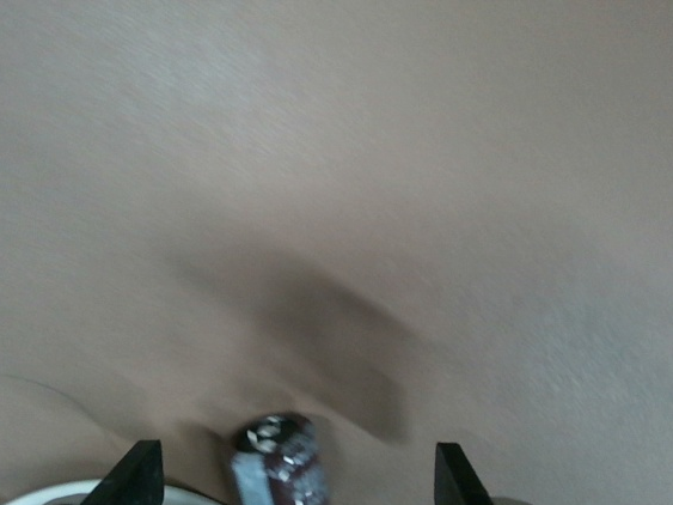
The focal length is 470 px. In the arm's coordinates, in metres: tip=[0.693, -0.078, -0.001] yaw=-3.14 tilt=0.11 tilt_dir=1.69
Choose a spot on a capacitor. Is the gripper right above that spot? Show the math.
Capacitor: pixel (277, 469)
Going straight down, the gripper lands at: (298, 467)
Error right in the image: about -0.005 m
Error up in the image: about 0.015 m
Image right, in the arm's axes = (cos(yaw), sin(yaw)) = (cos(-3.14), sin(-3.14)) = (-1.000, -0.002)
Image up, in the arm's axes = (-sin(yaw), cos(yaw)) = (0.002, -1.000)
Move = error right * image right + error up * image up = -0.005 * (-1.000, -0.002) + 0.015 * (0.002, -1.000) = (0.005, -0.015) m
Goal = tip + move = (0.693, -0.078) + (0.005, -0.015) = (0.698, -0.093) m
Distance to move = sqrt(0.005^2 + (-0.015)^2) = 0.016 m
Lined up (within 0.02 m)? 0.016 < 0.02, so yes
